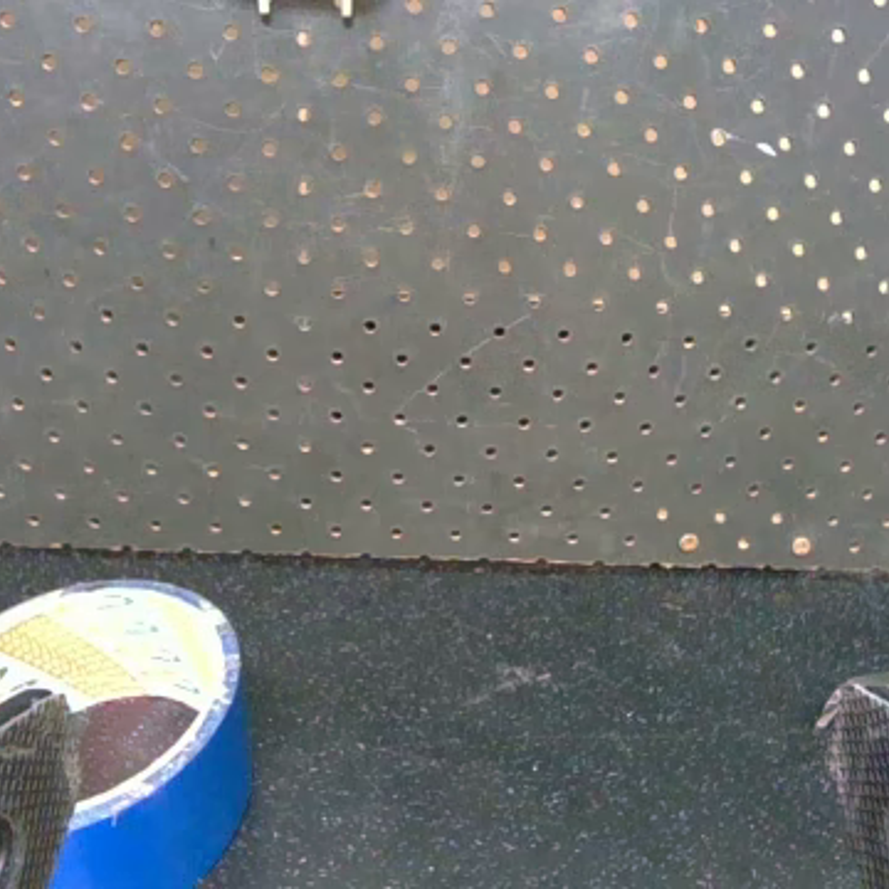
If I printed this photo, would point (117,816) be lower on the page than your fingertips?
Yes.
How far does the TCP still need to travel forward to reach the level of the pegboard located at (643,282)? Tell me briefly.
23.6 cm.
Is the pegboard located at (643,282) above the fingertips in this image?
Yes.
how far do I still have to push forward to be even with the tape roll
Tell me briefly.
About 13.3 cm along the axis.
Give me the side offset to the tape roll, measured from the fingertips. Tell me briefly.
Probably 11.5 cm to the left.
